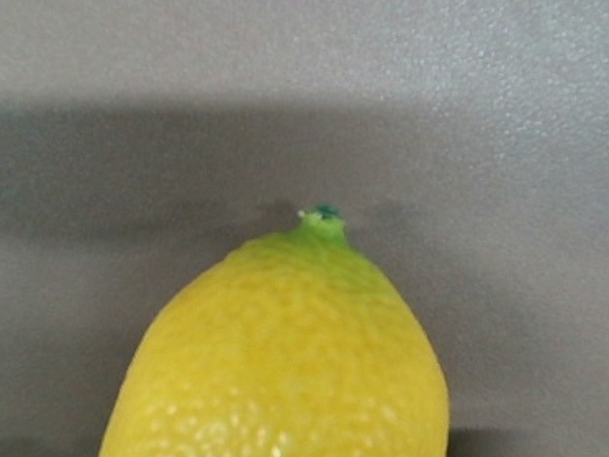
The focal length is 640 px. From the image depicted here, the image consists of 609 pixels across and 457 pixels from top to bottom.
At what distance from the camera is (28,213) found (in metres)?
0.14

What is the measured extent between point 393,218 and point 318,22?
1.74 inches

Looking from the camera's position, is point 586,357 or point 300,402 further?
point 586,357

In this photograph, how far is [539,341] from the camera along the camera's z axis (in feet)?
0.46

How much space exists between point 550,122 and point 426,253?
0.04 metres

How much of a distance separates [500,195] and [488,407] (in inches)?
1.93

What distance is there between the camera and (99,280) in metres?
0.14

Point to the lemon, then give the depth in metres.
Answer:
[274,405], 0.093 metres

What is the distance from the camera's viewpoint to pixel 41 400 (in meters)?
0.15

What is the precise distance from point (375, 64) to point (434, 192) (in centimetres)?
3.0

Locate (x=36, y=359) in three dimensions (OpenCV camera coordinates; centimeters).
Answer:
(-6.1, 3.0, 14.7)

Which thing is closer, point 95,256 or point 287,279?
point 287,279

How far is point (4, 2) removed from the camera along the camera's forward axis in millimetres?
133

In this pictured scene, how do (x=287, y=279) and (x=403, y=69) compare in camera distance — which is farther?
(x=403, y=69)

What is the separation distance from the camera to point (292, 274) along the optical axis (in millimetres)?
107

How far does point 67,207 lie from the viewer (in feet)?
0.46

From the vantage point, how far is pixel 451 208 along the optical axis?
136mm

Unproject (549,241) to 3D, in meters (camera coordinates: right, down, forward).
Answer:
(0.054, 0.003, 0.137)
